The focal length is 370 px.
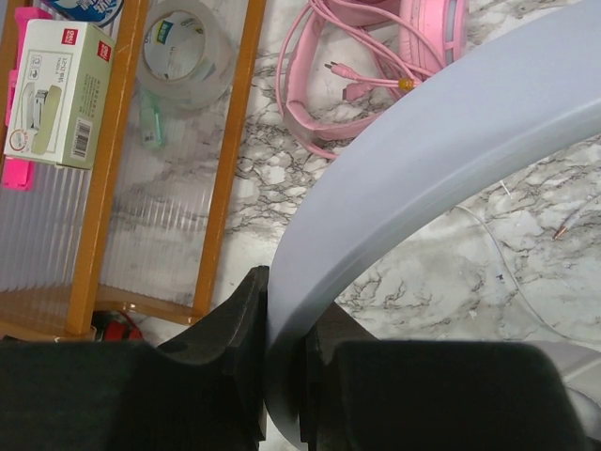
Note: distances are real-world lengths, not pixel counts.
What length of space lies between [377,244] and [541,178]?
384 mm

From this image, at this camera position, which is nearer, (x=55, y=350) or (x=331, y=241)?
(x=55, y=350)

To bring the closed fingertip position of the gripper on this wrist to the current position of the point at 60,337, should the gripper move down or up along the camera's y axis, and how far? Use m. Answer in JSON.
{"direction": "down", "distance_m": 0.067}

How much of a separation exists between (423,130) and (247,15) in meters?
0.439

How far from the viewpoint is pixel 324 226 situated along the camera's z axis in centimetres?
7.6

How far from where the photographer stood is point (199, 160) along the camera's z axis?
0.458 meters

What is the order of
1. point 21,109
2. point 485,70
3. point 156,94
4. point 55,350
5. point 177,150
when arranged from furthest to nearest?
1. point 177,150
2. point 156,94
3. point 21,109
4. point 485,70
5. point 55,350

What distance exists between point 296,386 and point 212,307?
37.3cm

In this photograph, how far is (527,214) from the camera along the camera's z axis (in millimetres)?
370

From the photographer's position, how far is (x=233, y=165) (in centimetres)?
42.5

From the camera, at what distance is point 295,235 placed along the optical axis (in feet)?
0.296

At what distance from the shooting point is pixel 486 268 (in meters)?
0.377

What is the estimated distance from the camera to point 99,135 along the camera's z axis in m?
0.308

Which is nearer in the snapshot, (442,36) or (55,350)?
(55,350)

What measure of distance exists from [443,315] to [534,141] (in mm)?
366

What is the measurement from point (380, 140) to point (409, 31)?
29.3 cm

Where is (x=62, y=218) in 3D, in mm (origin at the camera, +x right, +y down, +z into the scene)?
(-212, -10, 320)

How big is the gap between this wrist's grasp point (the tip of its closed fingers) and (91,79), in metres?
0.257

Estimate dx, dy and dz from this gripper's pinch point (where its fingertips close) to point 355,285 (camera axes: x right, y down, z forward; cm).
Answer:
(6.4, 4.2, 26.0)

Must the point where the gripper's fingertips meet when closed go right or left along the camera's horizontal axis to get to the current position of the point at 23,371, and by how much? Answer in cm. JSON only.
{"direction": "left", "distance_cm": 1.8}

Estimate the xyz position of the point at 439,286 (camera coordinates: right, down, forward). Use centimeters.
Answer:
(14.4, 5.9, 38.7)

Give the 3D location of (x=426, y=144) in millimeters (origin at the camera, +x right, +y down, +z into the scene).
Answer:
(21, -15, 62)

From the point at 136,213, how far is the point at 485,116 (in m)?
0.484

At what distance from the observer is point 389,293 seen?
0.399 m

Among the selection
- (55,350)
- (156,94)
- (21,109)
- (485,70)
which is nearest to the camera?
(55,350)

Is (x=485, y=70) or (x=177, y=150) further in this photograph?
(x=177, y=150)

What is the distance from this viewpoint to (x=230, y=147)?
424 mm
